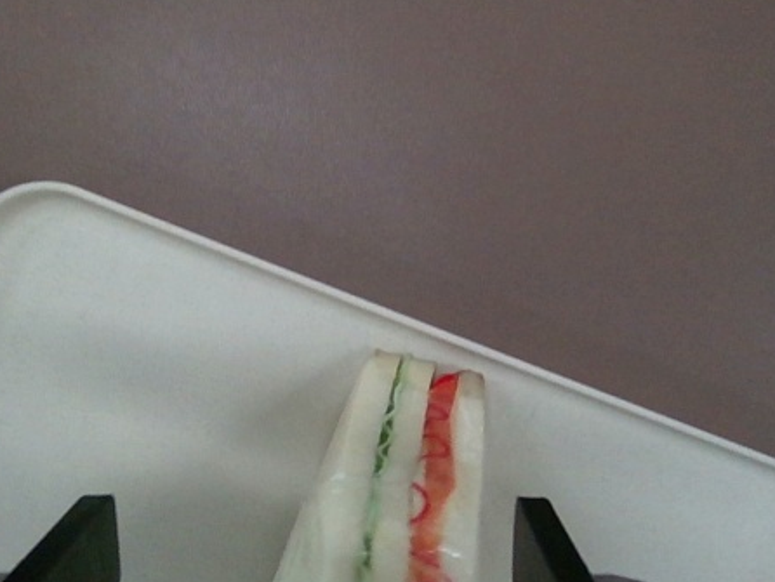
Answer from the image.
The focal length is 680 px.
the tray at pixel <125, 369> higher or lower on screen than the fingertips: higher
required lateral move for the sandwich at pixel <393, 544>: right
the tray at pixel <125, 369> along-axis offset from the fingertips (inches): 4.2
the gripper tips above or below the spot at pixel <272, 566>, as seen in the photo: above
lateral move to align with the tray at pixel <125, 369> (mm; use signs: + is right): -85
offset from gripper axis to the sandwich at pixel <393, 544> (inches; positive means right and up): (0.7, -1.1)
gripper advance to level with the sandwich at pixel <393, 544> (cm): 3.2
